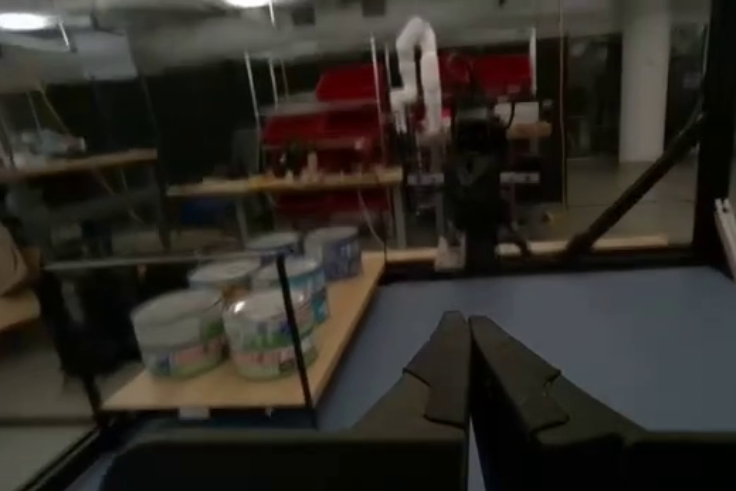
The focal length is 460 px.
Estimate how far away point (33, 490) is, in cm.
35.3
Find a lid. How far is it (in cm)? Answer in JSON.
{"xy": [220, 271], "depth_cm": 55.5}
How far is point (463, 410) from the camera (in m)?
0.064
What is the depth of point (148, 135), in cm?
405.6
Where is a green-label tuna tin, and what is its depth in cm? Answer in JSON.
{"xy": [257, 328], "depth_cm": 40.8}
